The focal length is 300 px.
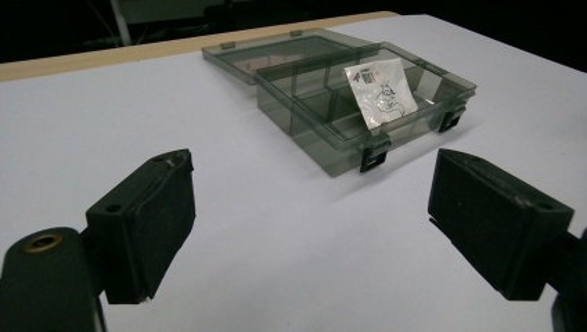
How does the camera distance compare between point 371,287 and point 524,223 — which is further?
point 371,287

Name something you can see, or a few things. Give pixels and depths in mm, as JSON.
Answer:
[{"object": "packet", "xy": [380, 93], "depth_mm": 300}]

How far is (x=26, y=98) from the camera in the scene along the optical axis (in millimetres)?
287

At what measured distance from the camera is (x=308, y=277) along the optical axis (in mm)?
185

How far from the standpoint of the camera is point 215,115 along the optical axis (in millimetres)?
301

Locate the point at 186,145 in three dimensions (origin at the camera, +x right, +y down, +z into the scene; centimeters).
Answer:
(-9.4, -1.8, 26.2)

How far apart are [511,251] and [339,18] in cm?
63.6

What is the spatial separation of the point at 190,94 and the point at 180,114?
0.039m

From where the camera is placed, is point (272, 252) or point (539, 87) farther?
point (539, 87)

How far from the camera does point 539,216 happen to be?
66mm

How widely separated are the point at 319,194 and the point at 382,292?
8.4 centimetres

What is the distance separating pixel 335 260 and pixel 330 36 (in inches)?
14.36

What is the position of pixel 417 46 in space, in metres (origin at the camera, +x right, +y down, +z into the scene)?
(0.206, -0.200, 0.497)

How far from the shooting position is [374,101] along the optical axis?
29.4 centimetres

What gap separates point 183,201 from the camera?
0.092m

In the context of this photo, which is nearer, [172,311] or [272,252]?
[172,311]

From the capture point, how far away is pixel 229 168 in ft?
0.813

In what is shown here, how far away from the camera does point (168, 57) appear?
15.02 inches
